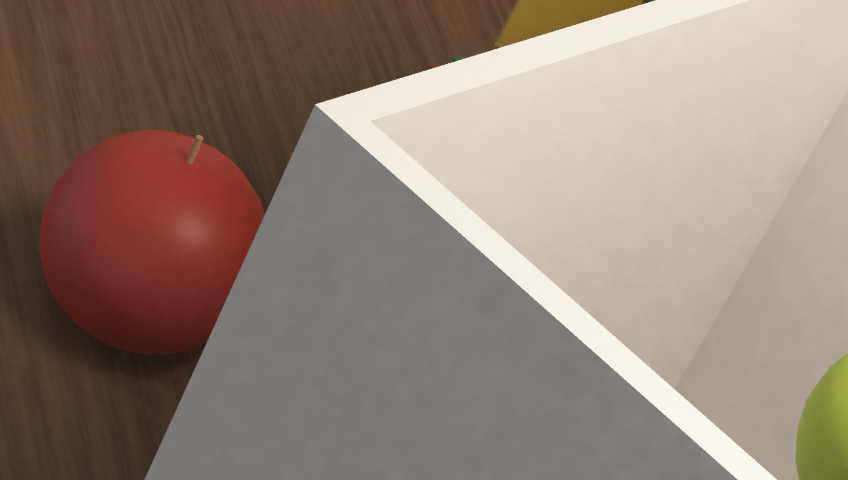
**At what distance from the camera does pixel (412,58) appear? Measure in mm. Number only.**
1195

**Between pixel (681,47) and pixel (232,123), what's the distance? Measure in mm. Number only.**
311

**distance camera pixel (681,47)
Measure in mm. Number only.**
832

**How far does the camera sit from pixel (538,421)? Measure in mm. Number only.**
693

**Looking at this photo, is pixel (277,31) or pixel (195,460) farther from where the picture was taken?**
pixel (277,31)

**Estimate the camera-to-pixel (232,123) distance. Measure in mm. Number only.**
1107

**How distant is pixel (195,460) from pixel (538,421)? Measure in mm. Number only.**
117

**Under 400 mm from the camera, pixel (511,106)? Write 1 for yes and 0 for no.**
0

